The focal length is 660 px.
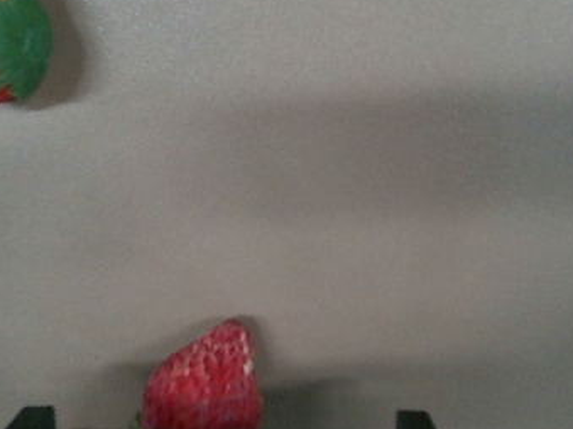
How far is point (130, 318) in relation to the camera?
6.87 inches

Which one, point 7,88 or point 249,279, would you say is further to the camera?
point 249,279

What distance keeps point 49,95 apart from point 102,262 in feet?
0.147

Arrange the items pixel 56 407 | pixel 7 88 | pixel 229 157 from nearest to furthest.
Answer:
pixel 7 88
pixel 229 157
pixel 56 407

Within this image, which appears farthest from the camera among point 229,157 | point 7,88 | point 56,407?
point 56,407

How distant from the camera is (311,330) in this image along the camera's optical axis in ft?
0.566

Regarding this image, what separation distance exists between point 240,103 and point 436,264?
6.3 centimetres

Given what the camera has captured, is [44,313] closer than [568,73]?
No

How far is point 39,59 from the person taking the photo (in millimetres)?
145

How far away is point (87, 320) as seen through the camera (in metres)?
0.175

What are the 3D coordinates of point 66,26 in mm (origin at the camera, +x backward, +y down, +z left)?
(-156, -46, 54)

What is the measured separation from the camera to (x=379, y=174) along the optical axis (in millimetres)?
161

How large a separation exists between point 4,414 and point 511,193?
150 millimetres

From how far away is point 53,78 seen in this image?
160 millimetres

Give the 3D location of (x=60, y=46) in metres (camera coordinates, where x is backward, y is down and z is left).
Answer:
(-0.157, -0.041, 0.055)

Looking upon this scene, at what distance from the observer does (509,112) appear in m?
0.156

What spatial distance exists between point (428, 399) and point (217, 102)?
95 mm

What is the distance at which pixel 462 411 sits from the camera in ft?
0.577

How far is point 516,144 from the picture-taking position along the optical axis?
0.518 ft

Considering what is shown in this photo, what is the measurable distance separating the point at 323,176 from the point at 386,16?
0.134ft

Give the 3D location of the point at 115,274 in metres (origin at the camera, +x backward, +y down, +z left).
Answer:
(-0.172, 0.016, 0.045)
